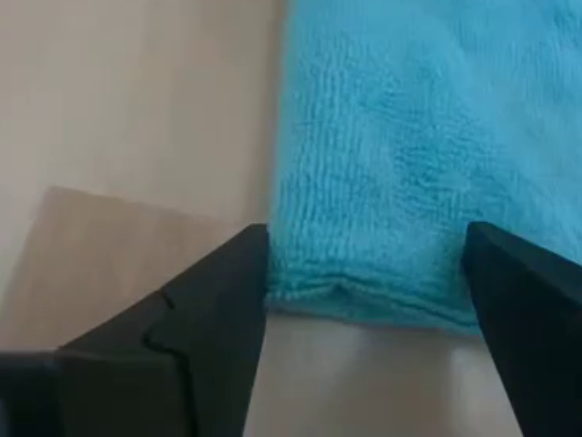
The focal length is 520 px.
Q: Along the line the hand is pointing, how far ahead of the fingertips does the blue towel at x=557, y=61 lie? Round it. Answer in a sentence.
A: The axial distance from the jaws to the blue towel at x=557, y=61 is 2 inches.
Q: need to line the fingers up with the blue towel at x=557, y=61, which way, left or right? Answer in a sentence.
A: To line up with the blue towel at x=557, y=61, the gripper must shift right.
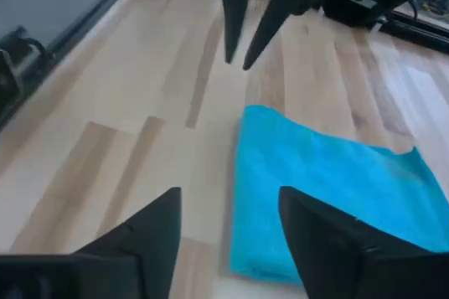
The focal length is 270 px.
Q: Along the line the hand is pointing, how far ahead of the fingertips does the blue towel at x=375, y=183 lie? Round it. Answer in a sentence.
A: The axial distance from the jaws to the blue towel at x=375, y=183 is 5 inches.
Q: need to line the fingers up with the blue towel at x=375, y=183, which way, left or right? Answer in a sentence.
A: To line up with the blue towel at x=375, y=183, the gripper must shift right.
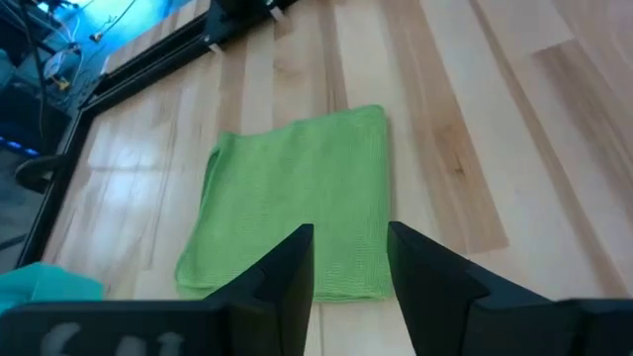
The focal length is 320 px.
Q: Along the line the hand is pointing, how far ahead of the fingertips does the green towel at x=293, y=176 lie? Round it. Answer in a sentence.
A: The axial distance from the jaws to the green towel at x=293, y=176 is 8 inches.
Q: need to line the fingers up with the green towel at x=293, y=176, which way, left or right? Answer in a sentence.
A: To line up with the green towel at x=293, y=176, the gripper must shift left.
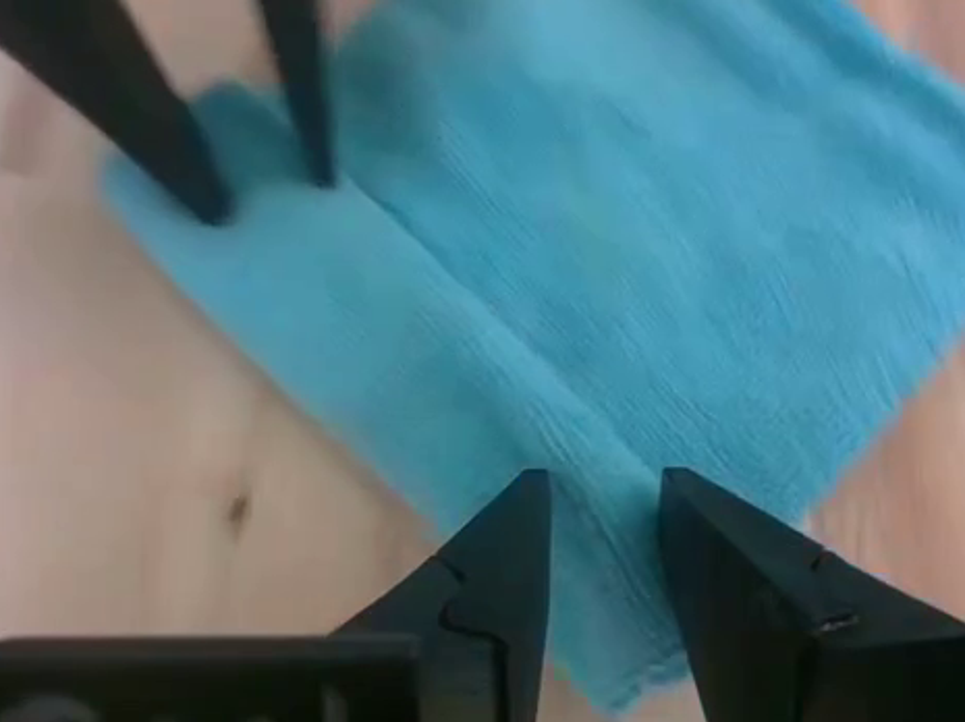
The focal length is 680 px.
Q: Along the line the hand is pointing, how far ahead of the fingertips does the blue towel at x=669, y=235 lie? Round it. Answer in a sentence.
A: The axial distance from the jaws to the blue towel at x=669, y=235 is 2 inches.
Q: need to line the fingers up with the blue towel at x=669, y=235, which way, left or right? Answer in a sentence.
A: To line up with the blue towel at x=669, y=235, the gripper must shift right.
